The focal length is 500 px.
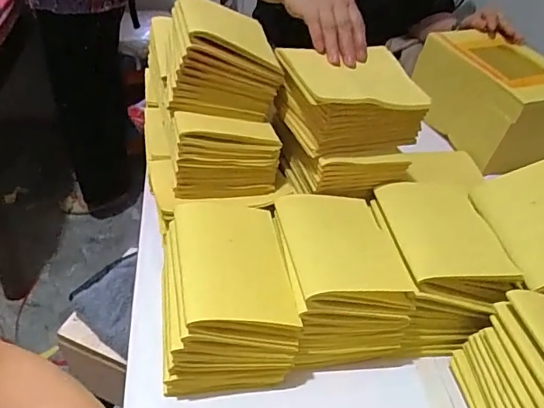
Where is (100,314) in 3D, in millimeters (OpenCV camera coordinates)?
(-270, 174, 789)

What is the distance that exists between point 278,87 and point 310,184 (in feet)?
0.396

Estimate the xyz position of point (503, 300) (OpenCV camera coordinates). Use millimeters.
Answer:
(230, 96, 500)

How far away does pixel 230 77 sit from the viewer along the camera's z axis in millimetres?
572

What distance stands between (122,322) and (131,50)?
52.89 inches

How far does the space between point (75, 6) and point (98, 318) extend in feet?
2.989

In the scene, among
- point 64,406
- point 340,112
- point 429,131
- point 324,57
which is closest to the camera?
point 64,406

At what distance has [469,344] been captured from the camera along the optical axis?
20.67 inches

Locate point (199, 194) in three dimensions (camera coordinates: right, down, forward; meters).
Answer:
(-0.086, -0.011, 0.590)

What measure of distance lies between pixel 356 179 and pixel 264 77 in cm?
16.5

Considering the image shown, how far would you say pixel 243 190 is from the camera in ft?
1.959

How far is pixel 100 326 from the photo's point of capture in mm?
782

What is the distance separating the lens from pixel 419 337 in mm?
538

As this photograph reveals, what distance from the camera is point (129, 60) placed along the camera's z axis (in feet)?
6.298

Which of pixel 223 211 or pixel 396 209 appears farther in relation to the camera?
pixel 396 209

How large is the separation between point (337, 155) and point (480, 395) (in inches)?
11.68

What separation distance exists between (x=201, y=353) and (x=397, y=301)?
19.3 cm

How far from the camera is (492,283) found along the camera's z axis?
0.500 metres

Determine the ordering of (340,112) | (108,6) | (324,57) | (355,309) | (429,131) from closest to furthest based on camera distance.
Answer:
1. (355,309)
2. (340,112)
3. (324,57)
4. (429,131)
5. (108,6)

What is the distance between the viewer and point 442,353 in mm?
554

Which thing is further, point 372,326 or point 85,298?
point 85,298

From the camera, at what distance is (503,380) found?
47.8 cm

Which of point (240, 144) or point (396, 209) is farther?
point (396, 209)
